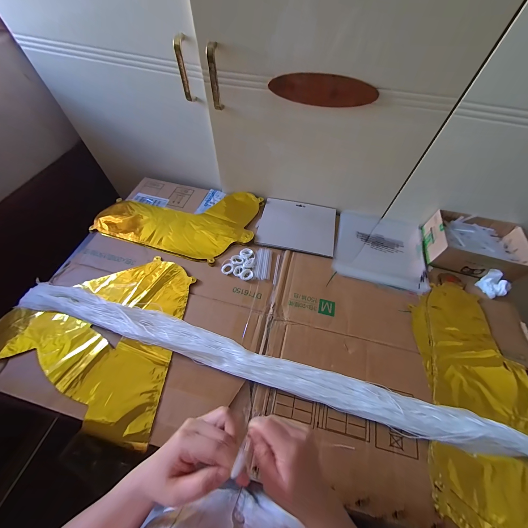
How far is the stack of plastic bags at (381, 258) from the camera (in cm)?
56.5
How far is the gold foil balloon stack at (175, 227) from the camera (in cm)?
59.4
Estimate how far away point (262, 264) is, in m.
0.522
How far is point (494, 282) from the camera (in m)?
0.476
